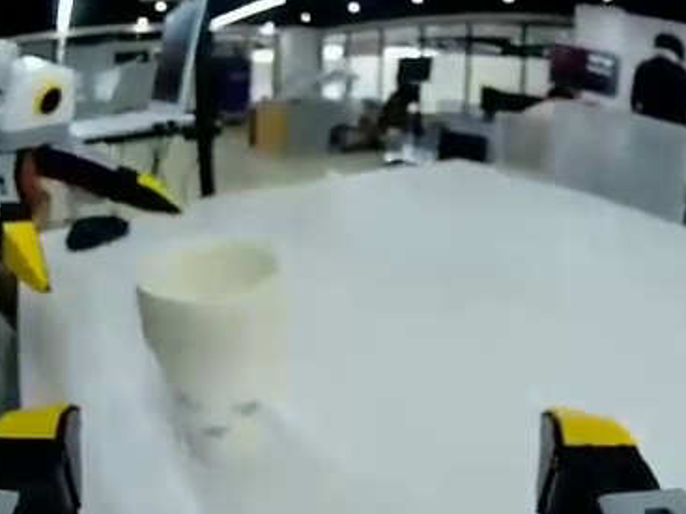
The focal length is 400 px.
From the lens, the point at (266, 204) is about 667 mm away.
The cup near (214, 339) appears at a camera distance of 155 mm.
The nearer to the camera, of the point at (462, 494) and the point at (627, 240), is the point at (462, 494).
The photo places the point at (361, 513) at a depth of 177 mm.
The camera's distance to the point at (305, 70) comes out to 5491 mm.
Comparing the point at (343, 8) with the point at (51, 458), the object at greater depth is the point at (343, 8).
